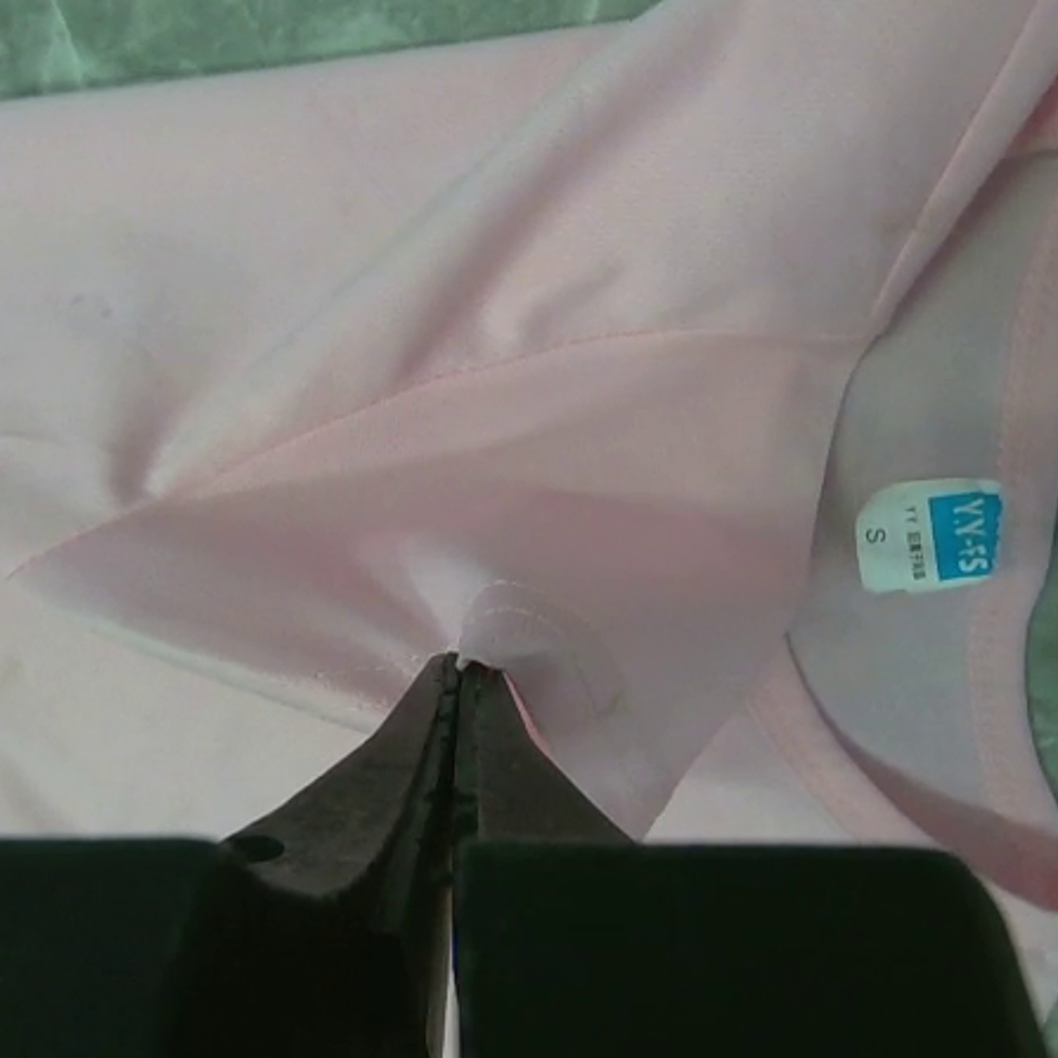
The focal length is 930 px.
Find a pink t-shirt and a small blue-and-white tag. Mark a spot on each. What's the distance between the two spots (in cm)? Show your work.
Pink t-shirt: at (431, 308), depth ≈ 20.8 cm
Small blue-and-white tag: at (926, 540), depth ≈ 20.1 cm
Gap in the image plane ≈ 12.0 cm
Depth gap = 20.8 − 20.1 = 0.7 cm
Total distance = √(gap in the image plane² + depth gap²) = √(12.0² + 0.7²) = 12.0 cm
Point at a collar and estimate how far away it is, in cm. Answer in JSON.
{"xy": [1040, 332], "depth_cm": 18.8}
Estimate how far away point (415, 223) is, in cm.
21.0
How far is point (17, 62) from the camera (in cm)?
22.9
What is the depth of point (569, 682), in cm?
18.4
